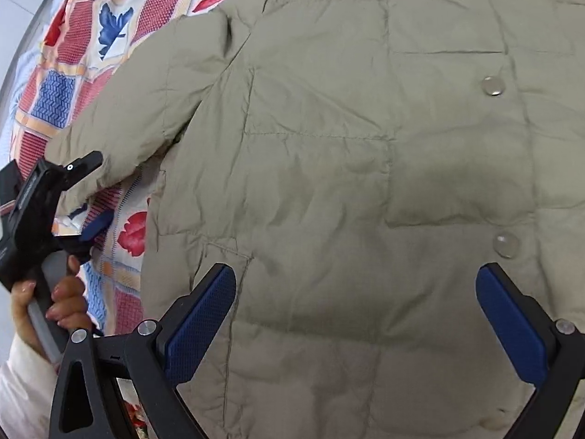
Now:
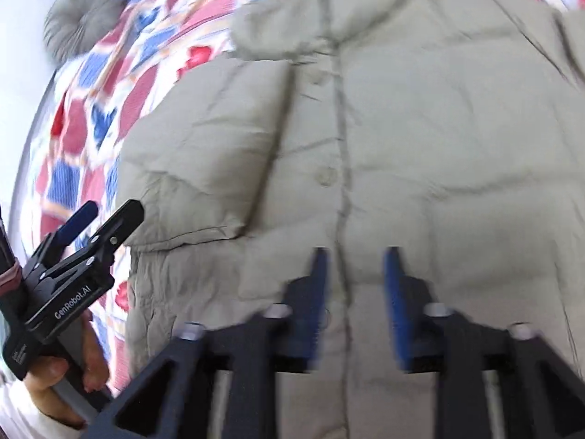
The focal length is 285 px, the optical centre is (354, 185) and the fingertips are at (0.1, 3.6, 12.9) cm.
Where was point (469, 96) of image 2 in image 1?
out of view
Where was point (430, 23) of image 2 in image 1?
out of view
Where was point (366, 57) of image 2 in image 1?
out of view
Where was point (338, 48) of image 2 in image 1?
out of view
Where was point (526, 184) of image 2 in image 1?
out of view
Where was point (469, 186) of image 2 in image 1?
out of view
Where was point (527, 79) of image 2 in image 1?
out of view
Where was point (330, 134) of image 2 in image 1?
[494, 47]
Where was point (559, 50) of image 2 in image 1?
out of view
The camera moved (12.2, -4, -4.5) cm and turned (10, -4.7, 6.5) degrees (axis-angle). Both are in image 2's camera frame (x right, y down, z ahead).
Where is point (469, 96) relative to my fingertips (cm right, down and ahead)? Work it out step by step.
Same point in image 1: out of view, so can't triangulate
Estimated depth ≈ 18.5 cm
Right of the camera ≈ 8.2 cm
Down from the camera ≈ -6.3 cm
From the fingertips = (right, down, depth) − fingertips = (8.2, -6.3, 18.5) − (0.1, 3.6, 12.9) = (8.1, -9.9, 5.6) cm
Is that point where the fingertips would close? no
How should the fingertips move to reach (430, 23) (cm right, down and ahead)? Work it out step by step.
Same point in image 1: out of view, so can't triangulate
Estimated depth ≈ 20.8 cm
Right of the camera ≈ 6.4 cm
Down from the camera ≈ -13.7 cm
From the fingertips = (right, down, depth) − fingertips = (6.4, -13.7, 20.8) − (0.1, 3.6, 12.9) = (6.3, -17.3, 7.9) cm
Is that point where the fingertips would close? no
